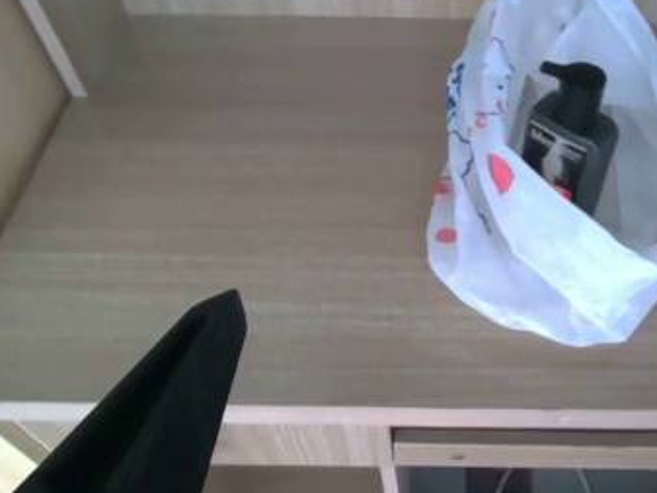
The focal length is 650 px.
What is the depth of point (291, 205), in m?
0.526
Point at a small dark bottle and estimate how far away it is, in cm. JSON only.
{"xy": [572, 131], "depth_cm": 43.9}
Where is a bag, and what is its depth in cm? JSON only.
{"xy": [562, 273], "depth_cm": 41.2}
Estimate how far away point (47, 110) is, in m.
0.573
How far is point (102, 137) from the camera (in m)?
0.569
